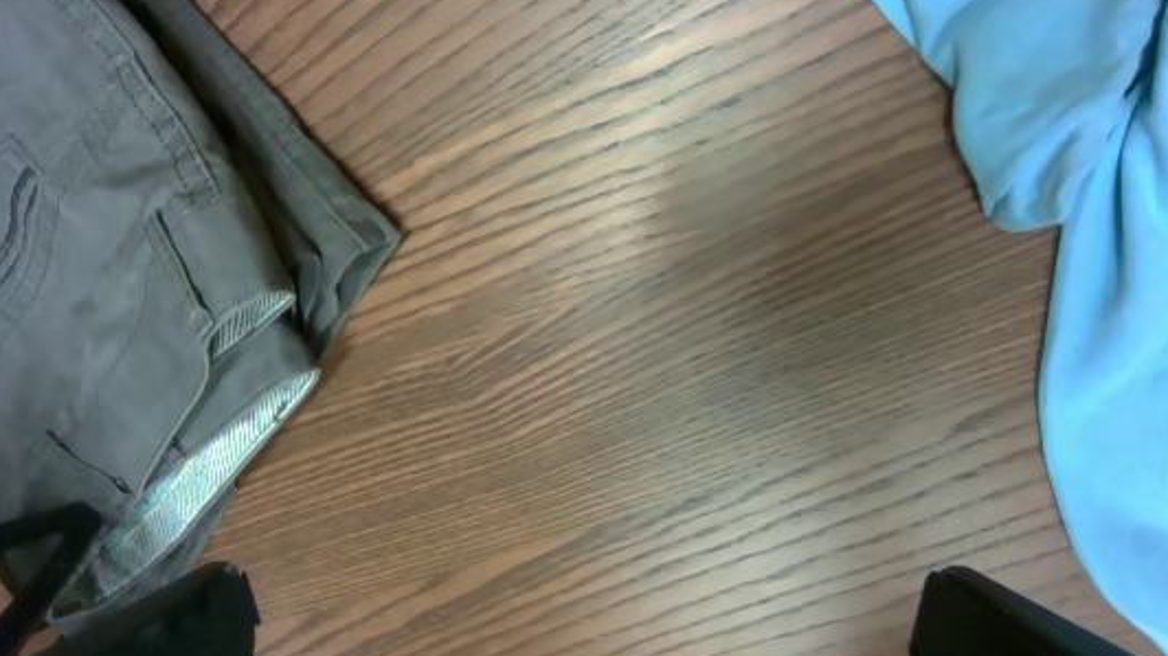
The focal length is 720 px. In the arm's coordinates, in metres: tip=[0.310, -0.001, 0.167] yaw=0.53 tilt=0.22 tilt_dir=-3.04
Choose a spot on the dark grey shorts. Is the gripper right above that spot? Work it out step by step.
Dark grey shorts: pixel (139, 244)
Spot straight below the gripper: (683, 280)
Gap right in the image ~ -0.234 m
Gap up in the image ~ 0.000 m
Image right, in the arm's axes = (cos(yaw), sin(yaw)) = (cos(0.53), sin(0.53)) = (0.863, 0.506)
Image up, in the arm's axes = (-sin(yaw), cos(yaw)) = (-0.506, 0.863)
Move = gap right * image right + gap up * image up = -0.234 * (0.863, 0.506) + 0.000 * (-0.506, 0.863) = (-0.202, -0.118) m
Target = tip + move = (0.310, -0.001) + (-0.202, -0.118) = (0.108, -0.119) m
Length of the move = sqrt((-0.202)**2 + (-0.118)**2) = 0.234 m
Lined up (within 0.02 m)? 0.234 >= 0.02, so no
